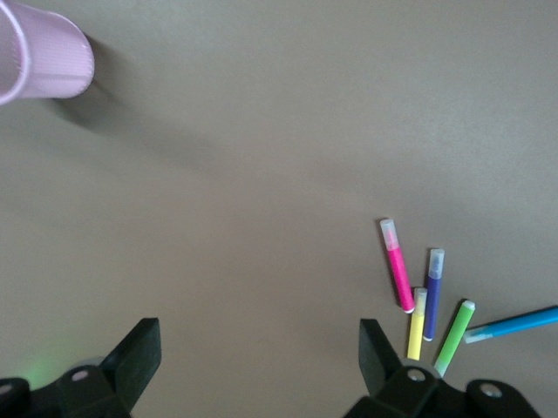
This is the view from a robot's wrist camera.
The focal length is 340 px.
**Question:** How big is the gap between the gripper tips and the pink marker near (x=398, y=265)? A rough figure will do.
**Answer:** 289 mm

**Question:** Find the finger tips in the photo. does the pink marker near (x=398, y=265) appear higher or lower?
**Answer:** Higher

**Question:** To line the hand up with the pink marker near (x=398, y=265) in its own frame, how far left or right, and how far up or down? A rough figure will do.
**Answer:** Right by 152 mm, down by 23 mm

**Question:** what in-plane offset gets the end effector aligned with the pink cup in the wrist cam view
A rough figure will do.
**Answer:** Left by 188 mm, up by 177 mm

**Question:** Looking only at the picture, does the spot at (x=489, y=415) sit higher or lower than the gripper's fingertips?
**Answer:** Lower

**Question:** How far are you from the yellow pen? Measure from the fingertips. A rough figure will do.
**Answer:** 346 mm

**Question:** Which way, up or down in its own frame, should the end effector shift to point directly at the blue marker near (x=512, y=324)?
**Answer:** Down

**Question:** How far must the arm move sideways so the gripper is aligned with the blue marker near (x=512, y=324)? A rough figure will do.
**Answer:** Right by 312 mm

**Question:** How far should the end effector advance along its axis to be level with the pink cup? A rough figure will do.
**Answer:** 126 mm

